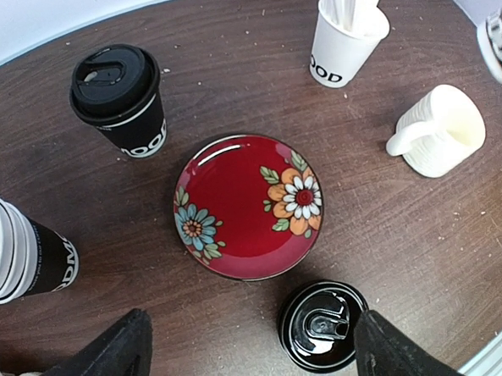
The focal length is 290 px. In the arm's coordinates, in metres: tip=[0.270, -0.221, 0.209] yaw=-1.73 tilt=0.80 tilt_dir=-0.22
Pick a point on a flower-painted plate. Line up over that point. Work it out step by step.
Flower-painted plate: at (248, 198)
Going straight down, the gripper lands at: (242, 302)
Gap right in the picture ≈ 0.005 m
Gap up in the picture ≈ 0.109 m
Picture right, in the arm's axes = (cos(yaw), sin(yaw)) = (cos(-1.73), sin(-1.73)) = (-0.159, -0.987)
Picture up, in the arm's axes = (-sin(yaw), cos(yaw)) = (0.987, -0.159)
Move = gap right × picture right + gap up × picture up = 0.005 × (-0.159, -0.987) + 0.109 × (0.987, -0.159) = (0.107, -0.022) m
Target = tip + move = (0.270, -0.221) + (0.107, -0.022) = (0.377, -0.243) m
Length of the move = √(0.107² + (-0.022)²) = 0.109 m
Already lined up (within 0.02 m)? 0.109 ≥ 0.02, so no
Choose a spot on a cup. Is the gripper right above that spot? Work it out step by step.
Cup: at (440, 132)
Going straight down, the gripper lands at: (242, 302)
Gap right in the picture ≈ 0.217 m
Gap up in the picture ≈ 0.165 m
Picture right, in the arm's axes = (cos(yaw), sin(yaw)) = (cos(-1.73), sin(-1.73)) = (-0.159, -0.987)
Picture up, in the arm's axes = (-sin(yaw), cos(yaw)) = (0.987, -0.159)
Move = gap right × picture right + gap up × picture up = 0.217 × (-0.159, -0.987) + 0.165 × (0.987, -0.159) = (0.128, -0.240) m
Target = tip + move = (0.270, -0.221) + (0.128, -0.240) = (0.398, -0.461) m
Length of the move = √(0.128² + (-0.240)²) = 0.272 m
Lined up (within 0.02 m)? 0.272 ≥ 0.02, so no
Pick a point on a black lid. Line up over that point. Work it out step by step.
Black lid: at (113, 79)
Going straight down, the gripper lands at: (242, 302)
Gap right in the picture ≈ -0.119 m
Gap up in the picture ≈ 0.176 m
Picture right, in the arm's axes = (cos(yaw), sin(yaw)) = (cos(-1.73), sin(-1.73)) = (-0.159, -0.987)
Picture up, in the arm's axes = (-sin(yaw), cos(yaw)) = (0.987, -0.159)
Move = gap right × picture right + gap up × picture up = -0.119 × (-0.159, -0.987) + 0.176 × (0.987, -0.159) = (0.193, 0.089) m
Target = tip + move = (0.270, -0.221) + (0.193, 0.089) = (0.463, -0.132) m
Length of the move = √(0.193² + 0.089²) = 0.213 m
Already lined up (within 0.02 m)? 0.213 ≥ 0.02, so no
